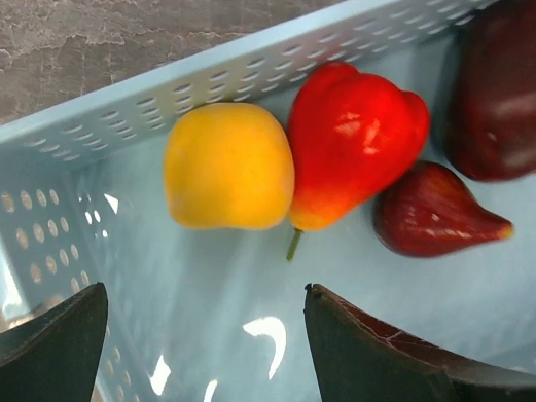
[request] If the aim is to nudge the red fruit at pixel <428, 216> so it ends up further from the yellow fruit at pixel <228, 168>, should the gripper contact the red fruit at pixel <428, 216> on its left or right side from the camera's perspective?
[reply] left
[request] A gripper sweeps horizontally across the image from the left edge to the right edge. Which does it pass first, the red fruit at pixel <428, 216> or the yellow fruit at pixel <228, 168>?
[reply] the yellow fruit
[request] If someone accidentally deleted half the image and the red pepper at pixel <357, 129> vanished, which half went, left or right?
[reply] right
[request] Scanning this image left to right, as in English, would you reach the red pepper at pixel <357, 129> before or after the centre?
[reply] after
